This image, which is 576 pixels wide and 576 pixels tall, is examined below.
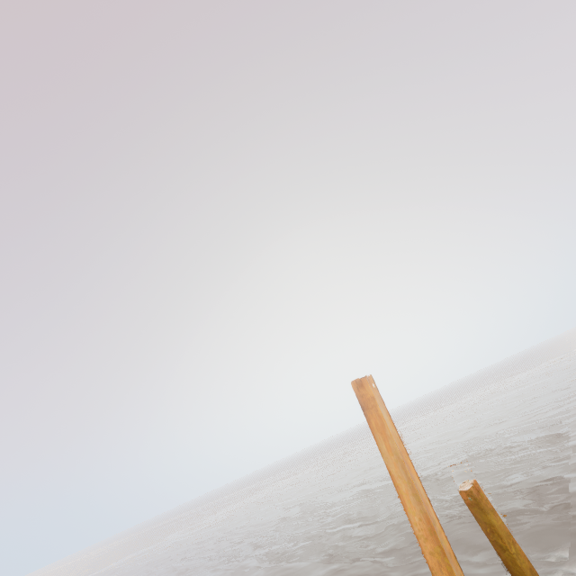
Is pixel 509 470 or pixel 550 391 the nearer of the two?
pixel 509 470

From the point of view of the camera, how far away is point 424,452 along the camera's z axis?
108ft

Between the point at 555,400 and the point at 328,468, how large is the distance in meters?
46.0

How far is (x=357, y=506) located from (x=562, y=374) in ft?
139

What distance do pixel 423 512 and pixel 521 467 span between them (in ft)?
60.3

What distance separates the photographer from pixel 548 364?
7306 centimetres

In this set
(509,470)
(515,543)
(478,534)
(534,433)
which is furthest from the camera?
(534,433)

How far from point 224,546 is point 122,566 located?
3912 cm

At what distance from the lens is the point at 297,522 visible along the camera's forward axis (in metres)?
27.0

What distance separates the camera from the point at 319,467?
236 feet

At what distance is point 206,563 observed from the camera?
1057 inches

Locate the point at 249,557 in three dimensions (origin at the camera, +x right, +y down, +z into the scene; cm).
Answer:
(-302, 2125, 2270)

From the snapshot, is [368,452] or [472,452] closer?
[472,452]

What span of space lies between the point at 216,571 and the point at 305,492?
74.0ft

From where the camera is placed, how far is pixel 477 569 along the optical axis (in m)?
9.70

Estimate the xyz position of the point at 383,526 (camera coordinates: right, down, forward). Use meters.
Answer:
(5.60, 13.95, 16.81)

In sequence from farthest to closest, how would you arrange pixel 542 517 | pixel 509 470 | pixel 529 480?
pixel 509 470
pixel 529 480
pixel 542 517

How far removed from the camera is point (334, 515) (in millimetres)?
23875

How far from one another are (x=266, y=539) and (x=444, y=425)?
116 ft

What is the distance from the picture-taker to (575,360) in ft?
181

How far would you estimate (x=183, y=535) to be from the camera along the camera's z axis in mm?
59125

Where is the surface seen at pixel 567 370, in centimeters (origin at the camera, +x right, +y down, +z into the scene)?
(4545, 1339, 4684)

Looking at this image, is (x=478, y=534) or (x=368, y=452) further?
(x=368, y=452)
